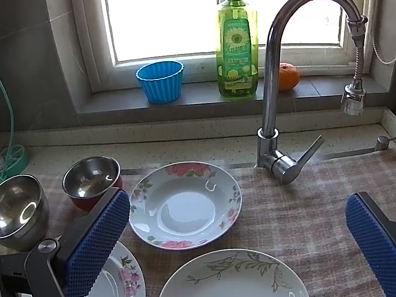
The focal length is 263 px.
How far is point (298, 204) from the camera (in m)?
0.41
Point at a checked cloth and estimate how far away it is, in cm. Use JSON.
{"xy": [320, 222], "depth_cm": 37.2}
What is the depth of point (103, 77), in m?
0.65
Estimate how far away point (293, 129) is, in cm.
62.0
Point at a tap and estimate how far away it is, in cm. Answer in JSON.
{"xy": [271, 92], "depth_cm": 40.2}
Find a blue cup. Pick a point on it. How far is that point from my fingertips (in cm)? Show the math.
Where the fingertips would meet: pixel (238, 189), depth ~ 12.9 cm
Blue cup: pixel (160, 82), depth ~ 54.8 cm
Ahead = object depth - fingertip depth = 54.8 - 12.9 = 41.9 cm
Right of the fingertips ~ -16.2 cm
Down from the fingertips ~ -11.1 cm
Straight-line distance = sqrt(ahead**2 + right**2 + down**2) = sqrt(41.9**2 + (-16.2)**2 + (-11.1)**2) = 46.3 cm
